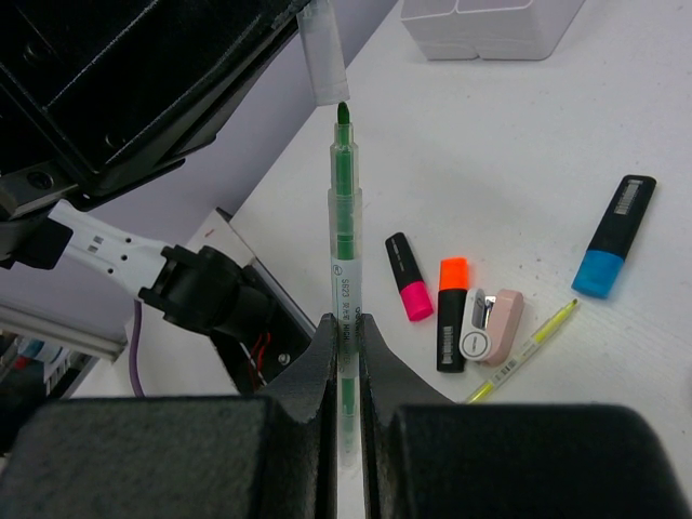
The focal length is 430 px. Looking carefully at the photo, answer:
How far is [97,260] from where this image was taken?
0.41 m

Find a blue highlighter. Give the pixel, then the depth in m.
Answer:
[614, 249], 0.315 m

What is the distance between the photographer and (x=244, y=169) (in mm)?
743

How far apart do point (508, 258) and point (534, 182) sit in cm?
8.1

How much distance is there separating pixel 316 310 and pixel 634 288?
0.32 meters

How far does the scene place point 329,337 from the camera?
11.9 centimetres

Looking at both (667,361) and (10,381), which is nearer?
(667,361)

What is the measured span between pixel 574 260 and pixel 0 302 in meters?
0.75

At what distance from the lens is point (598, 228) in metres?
0.33

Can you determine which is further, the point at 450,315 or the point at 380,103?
the point at 380,103

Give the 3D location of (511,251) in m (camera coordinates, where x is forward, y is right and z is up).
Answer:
(0.381, 0.141, 0.013)

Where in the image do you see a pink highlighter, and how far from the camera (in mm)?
[407, 290], 411 mm

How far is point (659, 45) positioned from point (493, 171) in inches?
7.00

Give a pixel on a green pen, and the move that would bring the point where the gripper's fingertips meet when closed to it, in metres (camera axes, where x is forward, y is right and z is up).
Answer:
(343, 216), offset (-0.024, -0.002, 0.032)

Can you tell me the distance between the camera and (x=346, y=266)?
0.438 ft

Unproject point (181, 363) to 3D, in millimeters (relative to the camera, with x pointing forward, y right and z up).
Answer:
(614, -252, -142)

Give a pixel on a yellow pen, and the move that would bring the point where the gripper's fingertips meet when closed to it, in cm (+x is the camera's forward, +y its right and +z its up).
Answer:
(524, 348), offset (18.0, 13.4, -4.6)

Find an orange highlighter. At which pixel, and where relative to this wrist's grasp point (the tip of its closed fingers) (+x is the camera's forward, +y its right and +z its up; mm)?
(452, 324), offset (219, 86, -33)

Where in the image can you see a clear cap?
(323,54)

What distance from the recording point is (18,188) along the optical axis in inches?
4.48

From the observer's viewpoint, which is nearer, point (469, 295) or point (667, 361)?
point (667, 361)

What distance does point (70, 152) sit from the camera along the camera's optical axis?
0.12 meters

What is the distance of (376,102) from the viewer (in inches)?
24.10
